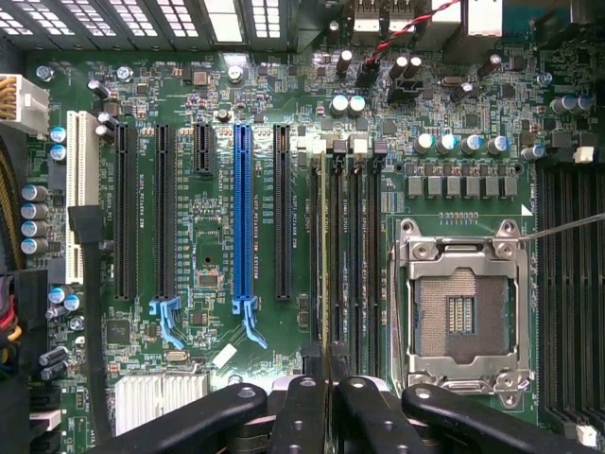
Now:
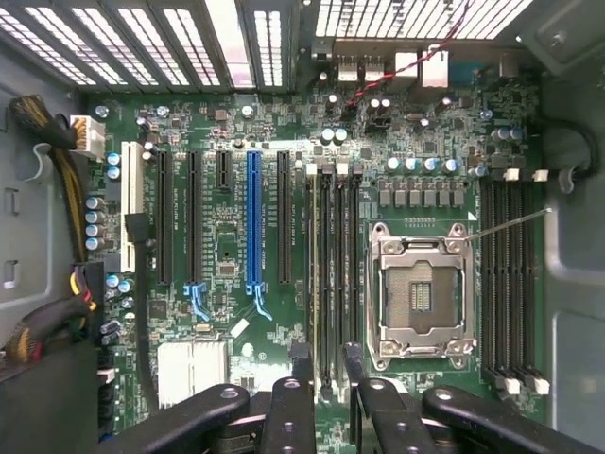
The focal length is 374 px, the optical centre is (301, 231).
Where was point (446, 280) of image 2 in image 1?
[494, 293]
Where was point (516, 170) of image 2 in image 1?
[590, 149]
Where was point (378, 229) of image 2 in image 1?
[405, 227]
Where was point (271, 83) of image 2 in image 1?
[266, 34]
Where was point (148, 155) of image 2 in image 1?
[103, 129]
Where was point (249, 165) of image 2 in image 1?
[236, 144]
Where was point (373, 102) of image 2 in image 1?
[400, 60]
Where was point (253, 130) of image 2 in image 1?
[243, 98]
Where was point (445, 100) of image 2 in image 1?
[494, 58]
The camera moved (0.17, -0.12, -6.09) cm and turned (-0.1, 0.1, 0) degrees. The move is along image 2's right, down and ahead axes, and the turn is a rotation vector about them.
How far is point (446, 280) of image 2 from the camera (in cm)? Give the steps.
Same point in image 1: (494, 293)
Lens distortion: small
With the camera's turn undone = (494, 293) rotated by (0.1, -0.1, 0) degrees = (493, 292)
Disparity in x = 493 - 446 = 47 px
Pixels from centre = 493 - 301 = 192 px
Depth = (focal length × move right - pixels from centre × move ahead) / disparity = (374 × 0.17 - 192 × (-6.09)) / 47 = (63.58 - (-1169.28)) / 47 = 1232.86 / 47 = 26.2 cm
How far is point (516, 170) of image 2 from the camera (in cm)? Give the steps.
Same point in image 1: (590, 149)
Lens distortion: small
With the camera's turn undone = (590, 149) rotated by (0.1, -0.1, 0) degrees = (589, 148)
Disparity in x = 589 - 516 = 73 px
Pixels from centre = 589 - 301 = 288 px
Depth = (focal length × move right - pixels from centre × move ahead) / disparity = (374 × 0.17 - 288 × (-6.09)) / 73 = (63.58 - (-1753.92)) / 73 = 1817.5 / 73 = 24.9 cm
